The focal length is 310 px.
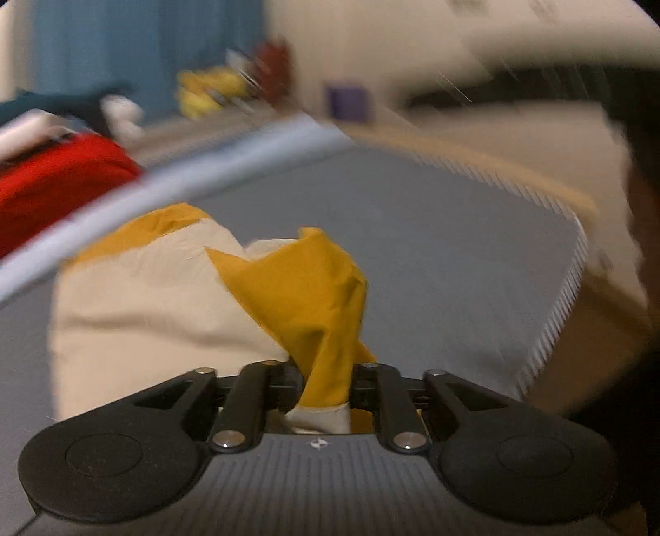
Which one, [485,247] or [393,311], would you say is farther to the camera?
[485,247]

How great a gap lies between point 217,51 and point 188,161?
4.465ft

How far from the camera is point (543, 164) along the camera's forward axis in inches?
34.73

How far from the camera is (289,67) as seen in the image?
137.1 cm

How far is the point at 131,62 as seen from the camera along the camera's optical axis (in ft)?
4.367

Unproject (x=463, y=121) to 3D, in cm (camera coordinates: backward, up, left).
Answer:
(-108.0, 65.0, -59.8)

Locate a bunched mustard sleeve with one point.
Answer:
[313, 297]

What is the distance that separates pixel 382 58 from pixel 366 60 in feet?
0.367

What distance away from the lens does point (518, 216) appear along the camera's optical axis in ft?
1.898

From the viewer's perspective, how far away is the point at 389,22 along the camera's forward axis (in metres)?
1.083

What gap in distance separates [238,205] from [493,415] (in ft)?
2.303

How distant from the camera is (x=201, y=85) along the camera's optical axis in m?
1.312

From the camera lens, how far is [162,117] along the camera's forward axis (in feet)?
5.383

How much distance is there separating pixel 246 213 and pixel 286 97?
1165 millimetres

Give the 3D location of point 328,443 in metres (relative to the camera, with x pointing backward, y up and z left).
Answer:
(-0.058, -0.037, -0.001)

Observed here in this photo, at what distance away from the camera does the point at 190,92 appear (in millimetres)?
1320

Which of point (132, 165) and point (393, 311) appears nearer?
point (393, 311)

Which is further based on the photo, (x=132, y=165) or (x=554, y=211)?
(x=132, y=165)

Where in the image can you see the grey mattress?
[433, 256]
